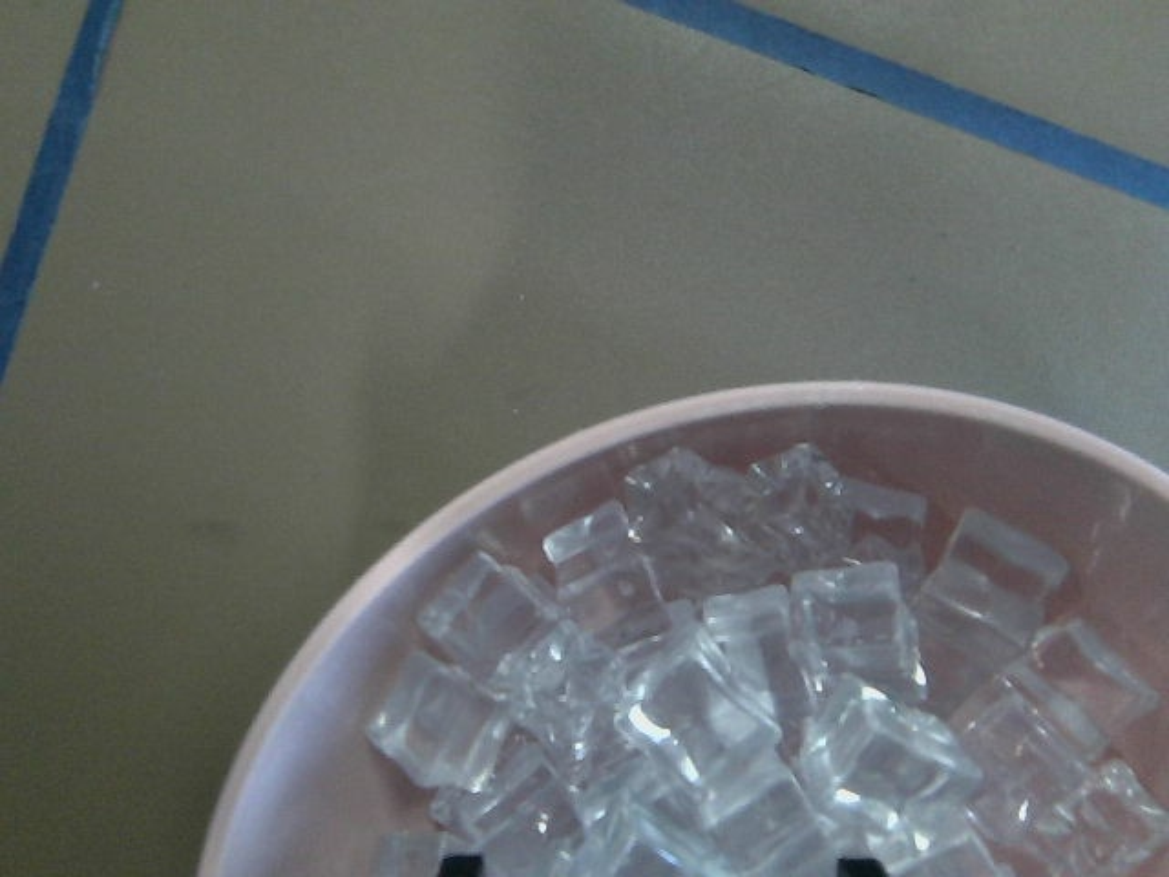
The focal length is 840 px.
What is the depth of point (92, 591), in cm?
22.8
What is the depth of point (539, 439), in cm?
22.6
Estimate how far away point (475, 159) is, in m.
0.221
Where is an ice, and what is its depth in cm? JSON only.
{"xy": [435, 726], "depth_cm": 18.3}
